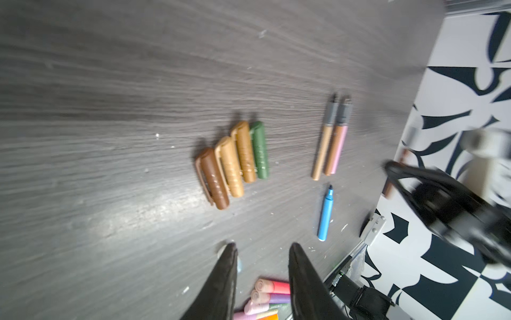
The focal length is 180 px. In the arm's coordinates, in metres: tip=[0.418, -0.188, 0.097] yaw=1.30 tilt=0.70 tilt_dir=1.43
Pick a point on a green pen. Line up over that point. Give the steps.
Green pen: pixel (258, 135)
Spot straight below the gripper: (196, 185)
Offset right in the image ≈ 0.058 m
Offset up in the image ≈ 0.035 m
Image right, in the arm's axes = (cos(yaw), sin(yaw)) = (cos(1.30), sin(1.30)) = (0.267, 0.964)
Image up, in the arm's axes = (-sin(yaw), cos(yaw)) = (-0.964, 0.267)
Move = offset right × image right + offset up × image up = 0.058 × (0.267, 0.964) + 0.035 × (-0.964, 0.267) = (-0.018, 0.065) m
New position = tip + move = (0.418, -0.188) + (-0.018, 0.065) = (0.400, -0.123) m
Distance to move = √((-0.018)² + 0.065²) = 0.067 m
Lined up before the move (within 0.02 m)? 0.067 ≥ 0.02, so no
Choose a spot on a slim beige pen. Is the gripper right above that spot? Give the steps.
Slim beige pen: pixel (332, 106)
Spot straight below the gripper: (196, 185)
Offset right in the image ≈ 0.190 m
Offset up in the image ≈ 0.048 m
Image right, in the arm's axes = (cos(yaw), sin(yaw)) = (cos(1.30), sin(1.30)) = (0.267, 0.964)
Image up, in the arm's axes = (-sin(yaw), cos(yaw)) = (-0.964, 0.267)
Move = offset right × image right + offset up × image up = 0.190 × (0.267, 0.964) + 0.048 × (-0.964, 0.267) = (0.004, 0.196) m
New position = tip + move = (0.418, -0.188) + (0.004, 0.196) = (0.422, 0.008) m
Distance to move = √(0.004² + 0.196²) = 0.196 m
Lined up (within 0.02 m)? 0.196 ≥ 0.02, so no
